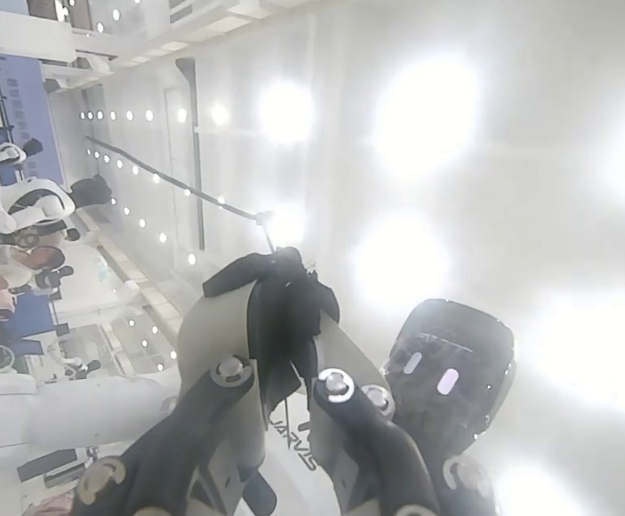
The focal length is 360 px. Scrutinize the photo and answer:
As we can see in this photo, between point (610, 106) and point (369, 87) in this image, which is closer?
point (610, 106)

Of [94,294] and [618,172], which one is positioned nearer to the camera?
[618,172]

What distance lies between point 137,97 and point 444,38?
7.263 metres

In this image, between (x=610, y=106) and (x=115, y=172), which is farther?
(x=115, y=172)

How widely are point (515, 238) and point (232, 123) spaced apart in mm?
6094

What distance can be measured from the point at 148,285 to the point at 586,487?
9340mm

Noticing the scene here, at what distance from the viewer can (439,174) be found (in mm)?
5563

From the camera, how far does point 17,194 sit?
6.456 feet

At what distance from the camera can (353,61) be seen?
648.6cm

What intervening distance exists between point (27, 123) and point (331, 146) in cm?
607.4

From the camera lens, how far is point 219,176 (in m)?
8.498

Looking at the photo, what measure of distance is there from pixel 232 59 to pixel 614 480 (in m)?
9.334

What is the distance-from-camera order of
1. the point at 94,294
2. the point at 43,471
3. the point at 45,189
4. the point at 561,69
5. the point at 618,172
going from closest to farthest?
the point at 45,189
the point at 618,172
the point at 561,69
the point at 43,471
the point at 94,294

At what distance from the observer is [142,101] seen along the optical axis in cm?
910.9

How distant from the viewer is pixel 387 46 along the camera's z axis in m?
6.077

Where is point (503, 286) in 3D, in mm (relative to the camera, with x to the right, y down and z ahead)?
(2517, 424, 4929)

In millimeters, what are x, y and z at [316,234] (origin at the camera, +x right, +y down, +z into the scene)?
(38, -409, 7338)

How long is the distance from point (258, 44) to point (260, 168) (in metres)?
2.341

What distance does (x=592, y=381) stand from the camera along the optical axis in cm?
423.9

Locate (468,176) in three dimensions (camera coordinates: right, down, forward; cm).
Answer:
(211.4, -106.9, 523.5)

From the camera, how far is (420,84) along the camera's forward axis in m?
5.716

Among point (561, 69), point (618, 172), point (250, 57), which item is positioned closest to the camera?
point (618, 172)

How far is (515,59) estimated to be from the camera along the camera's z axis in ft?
15.740
